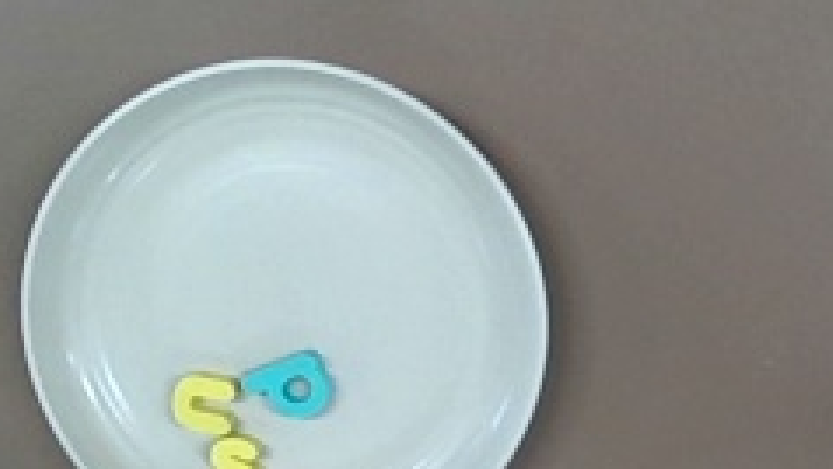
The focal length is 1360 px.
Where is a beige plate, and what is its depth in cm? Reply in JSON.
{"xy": [285, 316], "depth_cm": 53.1}
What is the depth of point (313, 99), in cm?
50.2
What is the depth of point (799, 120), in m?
0.511
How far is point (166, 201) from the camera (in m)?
0.519
